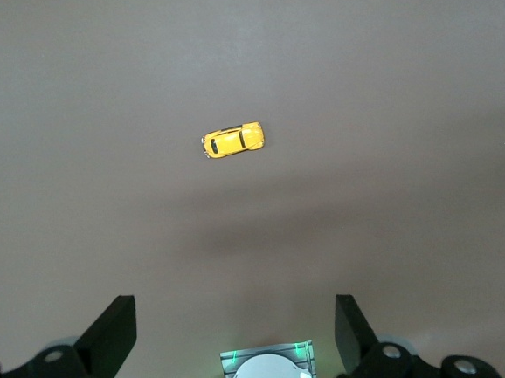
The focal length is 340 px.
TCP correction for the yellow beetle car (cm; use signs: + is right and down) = -3.9, -7.7
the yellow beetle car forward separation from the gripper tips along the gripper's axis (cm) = 42.8
